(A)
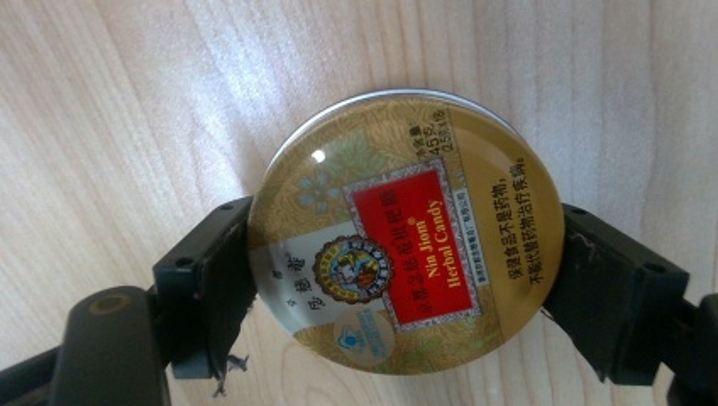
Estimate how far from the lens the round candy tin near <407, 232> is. 74 mm
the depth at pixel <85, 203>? 106 mm
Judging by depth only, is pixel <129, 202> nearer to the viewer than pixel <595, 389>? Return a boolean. true
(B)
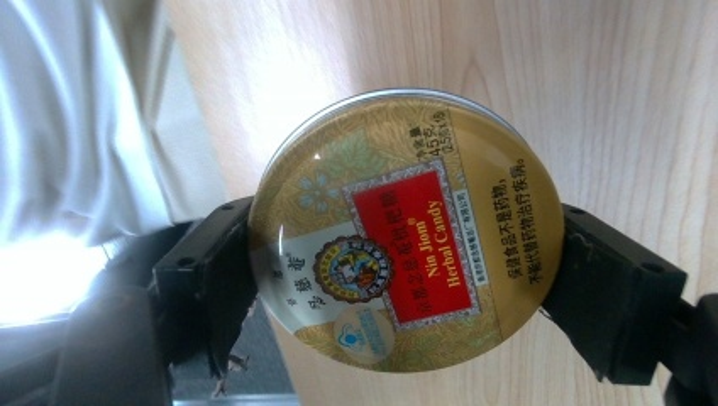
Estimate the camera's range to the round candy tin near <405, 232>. 76 mm
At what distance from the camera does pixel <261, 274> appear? 83 mm
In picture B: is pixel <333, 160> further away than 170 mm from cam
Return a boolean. false
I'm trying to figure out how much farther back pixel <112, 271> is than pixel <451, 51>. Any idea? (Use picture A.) 27 mm
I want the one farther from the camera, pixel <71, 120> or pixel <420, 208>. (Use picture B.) pixel <71, 120>
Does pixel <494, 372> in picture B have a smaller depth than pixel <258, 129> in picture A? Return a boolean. false
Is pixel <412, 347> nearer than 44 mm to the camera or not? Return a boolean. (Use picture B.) false
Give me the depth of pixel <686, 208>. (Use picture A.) 102 mm
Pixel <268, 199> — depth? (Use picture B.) 77 mm
